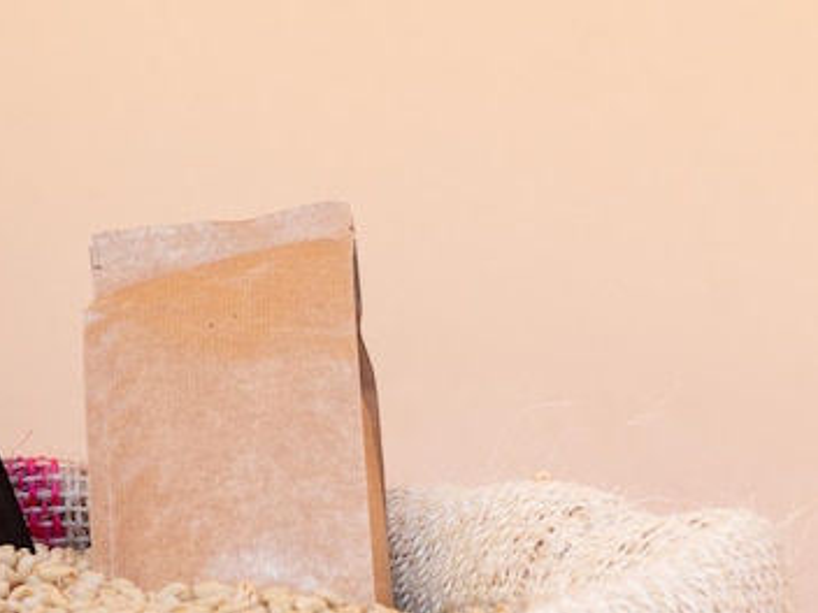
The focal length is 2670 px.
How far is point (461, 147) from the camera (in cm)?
131.1
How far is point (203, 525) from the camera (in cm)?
97.9
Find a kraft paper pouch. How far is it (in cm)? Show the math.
Position in the image: (235, 407)
Edges: (207, 226), (263, 579)
Apparent size = √((263 - 207)² + (579 - 226)²) = 357 px
Actual size ≈ 13.2 cm
Distance = focal length · actual size / apparent size = 2670 · 13.2 / 357 = 98.7 cm
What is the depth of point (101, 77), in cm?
131.4
